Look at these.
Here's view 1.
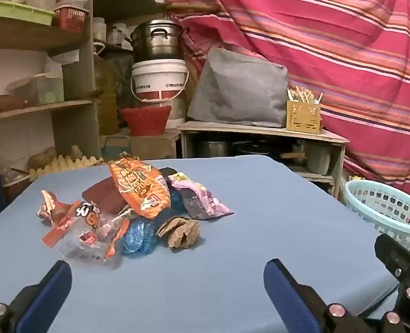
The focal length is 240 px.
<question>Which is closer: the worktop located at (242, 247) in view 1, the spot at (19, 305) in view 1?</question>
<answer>The spot at (19, 305) in view 1.</answer>
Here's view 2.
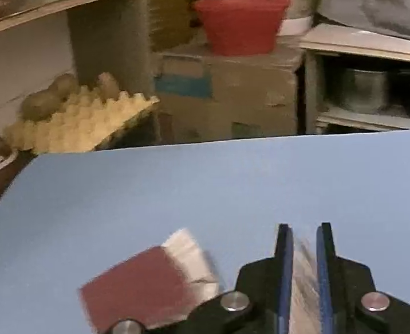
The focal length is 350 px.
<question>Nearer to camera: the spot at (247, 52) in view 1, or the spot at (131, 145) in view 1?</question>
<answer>The spot at (131, 145) in view 1.</answer>
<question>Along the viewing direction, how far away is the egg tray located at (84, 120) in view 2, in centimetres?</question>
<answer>75.6 cm.</answer>
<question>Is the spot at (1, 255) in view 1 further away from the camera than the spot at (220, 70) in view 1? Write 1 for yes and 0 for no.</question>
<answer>0</answer>
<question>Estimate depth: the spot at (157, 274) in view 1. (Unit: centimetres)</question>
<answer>24.9 cm.</answer>
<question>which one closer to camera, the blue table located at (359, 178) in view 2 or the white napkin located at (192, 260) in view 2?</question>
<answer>The white napkin.</answer>
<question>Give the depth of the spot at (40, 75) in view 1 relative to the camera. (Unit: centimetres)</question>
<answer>62.6 cm.</answer>
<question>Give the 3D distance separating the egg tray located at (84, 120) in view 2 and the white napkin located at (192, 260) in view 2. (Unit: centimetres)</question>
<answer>55.6 cm.</answer>
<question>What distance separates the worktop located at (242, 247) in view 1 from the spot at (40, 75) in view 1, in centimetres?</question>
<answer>81.3 cm.</answer>
